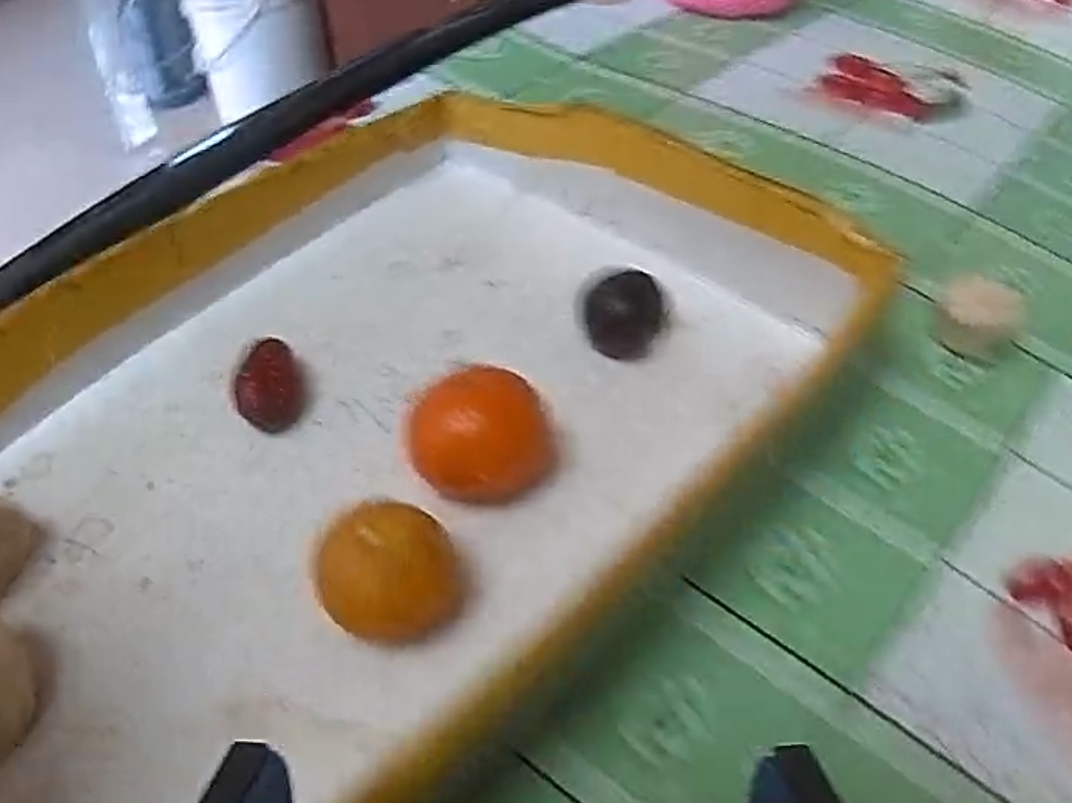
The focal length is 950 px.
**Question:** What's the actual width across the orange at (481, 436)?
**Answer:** Approx. 35 mm.

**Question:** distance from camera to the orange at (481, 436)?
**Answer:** Approx. 224 mm.

